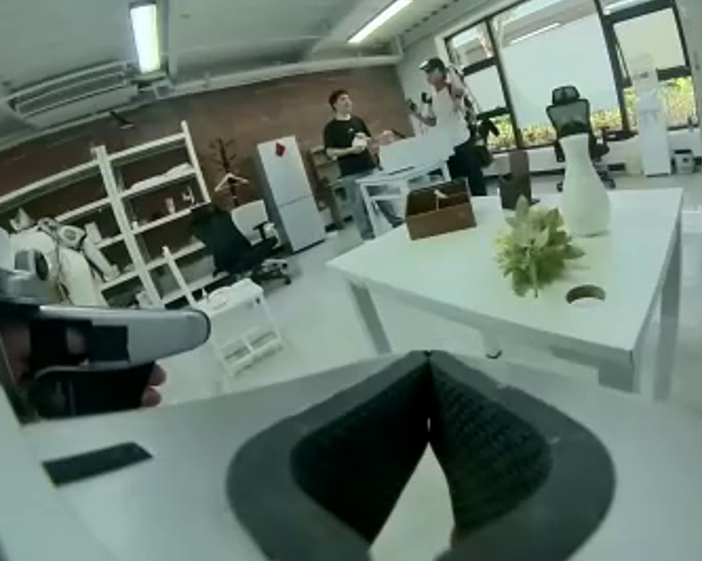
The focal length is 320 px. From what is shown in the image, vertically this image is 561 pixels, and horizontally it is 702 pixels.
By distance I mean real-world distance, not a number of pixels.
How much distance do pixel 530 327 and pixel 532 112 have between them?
434.6cm

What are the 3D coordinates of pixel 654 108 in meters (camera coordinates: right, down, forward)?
(2.887, -1.530, 1.856)

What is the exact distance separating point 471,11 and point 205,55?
366.1cm

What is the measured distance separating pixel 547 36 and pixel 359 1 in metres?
2.437

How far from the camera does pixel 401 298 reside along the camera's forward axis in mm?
663

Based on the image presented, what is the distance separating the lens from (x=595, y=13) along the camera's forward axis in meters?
2.066

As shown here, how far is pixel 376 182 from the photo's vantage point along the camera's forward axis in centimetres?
267.8

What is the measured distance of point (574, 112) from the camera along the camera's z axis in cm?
243.0

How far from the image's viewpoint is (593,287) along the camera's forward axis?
387 millimetres

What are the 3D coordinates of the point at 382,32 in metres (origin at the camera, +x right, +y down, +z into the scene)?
(0.325, -3.852, 4.035)

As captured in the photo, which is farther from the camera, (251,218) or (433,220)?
(251,218)

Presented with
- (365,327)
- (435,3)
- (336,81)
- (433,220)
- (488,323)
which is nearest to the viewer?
(488,323)

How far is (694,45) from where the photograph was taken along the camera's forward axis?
122.5cm

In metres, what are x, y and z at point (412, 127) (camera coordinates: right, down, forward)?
(1.006, -2.668, 5.069)

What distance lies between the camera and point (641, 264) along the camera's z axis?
36.6 cm

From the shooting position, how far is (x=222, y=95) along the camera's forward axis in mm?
3739

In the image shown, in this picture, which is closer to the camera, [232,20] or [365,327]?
[365,327]

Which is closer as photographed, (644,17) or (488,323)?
(488,323)

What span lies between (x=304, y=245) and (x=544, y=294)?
3.904 metres

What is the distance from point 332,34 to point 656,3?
3.990 meters

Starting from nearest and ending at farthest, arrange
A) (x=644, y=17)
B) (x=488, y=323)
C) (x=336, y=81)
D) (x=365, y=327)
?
(x=488, y=323), (x=365, y=327), (x=644, y=17), (x=336, y=81)

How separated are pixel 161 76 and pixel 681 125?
6017 millimetres

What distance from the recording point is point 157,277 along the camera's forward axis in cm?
397.4
